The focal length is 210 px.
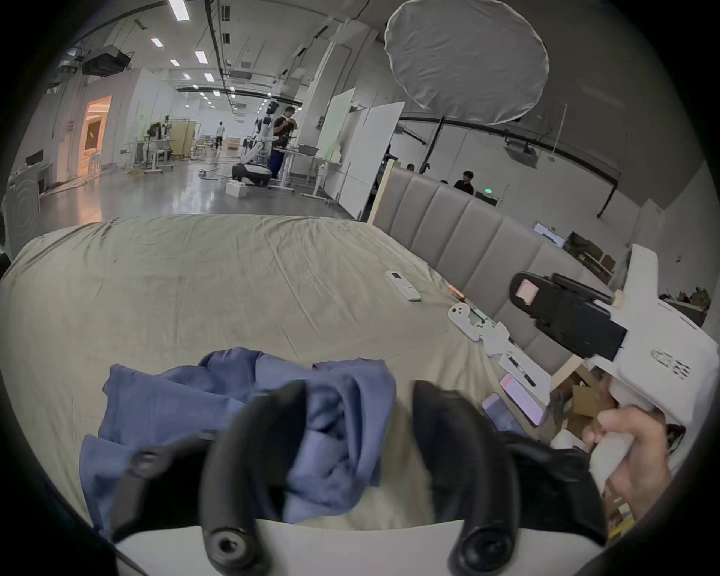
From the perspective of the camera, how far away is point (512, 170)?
16.256ft

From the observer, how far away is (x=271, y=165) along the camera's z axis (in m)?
3.411

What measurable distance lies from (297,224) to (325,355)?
64.9 centimetres

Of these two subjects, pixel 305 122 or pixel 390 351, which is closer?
pixel 390 351

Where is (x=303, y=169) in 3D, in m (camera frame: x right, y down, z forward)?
(-1.407, -2.935, 4.619)

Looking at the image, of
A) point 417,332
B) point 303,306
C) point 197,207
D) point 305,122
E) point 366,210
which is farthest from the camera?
point 305,122

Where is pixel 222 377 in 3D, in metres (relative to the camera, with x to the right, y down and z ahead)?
(-0.187, 0.121, 0.237)

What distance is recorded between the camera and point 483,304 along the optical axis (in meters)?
0.700

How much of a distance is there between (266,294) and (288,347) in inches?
5.90

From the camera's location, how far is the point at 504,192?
5.397m

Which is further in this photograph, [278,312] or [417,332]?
[417,332]

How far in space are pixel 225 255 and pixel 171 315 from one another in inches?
9.82

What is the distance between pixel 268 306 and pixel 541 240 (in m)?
0.801

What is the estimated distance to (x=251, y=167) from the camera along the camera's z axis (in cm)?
297.1

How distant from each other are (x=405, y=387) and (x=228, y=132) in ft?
23.610

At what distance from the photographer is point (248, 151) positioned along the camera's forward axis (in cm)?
289.6

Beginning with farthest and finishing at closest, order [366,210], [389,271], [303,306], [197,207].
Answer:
[366,210], [197,207], [389,271], [303,306]

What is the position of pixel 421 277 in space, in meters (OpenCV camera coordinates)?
(0.230, -0.044, 0.780)

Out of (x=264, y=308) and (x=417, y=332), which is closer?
(x=264, y=308)

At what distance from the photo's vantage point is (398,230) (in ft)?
3.284

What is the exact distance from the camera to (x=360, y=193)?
9.099 feet

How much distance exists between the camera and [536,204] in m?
4.766

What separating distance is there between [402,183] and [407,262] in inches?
16.42
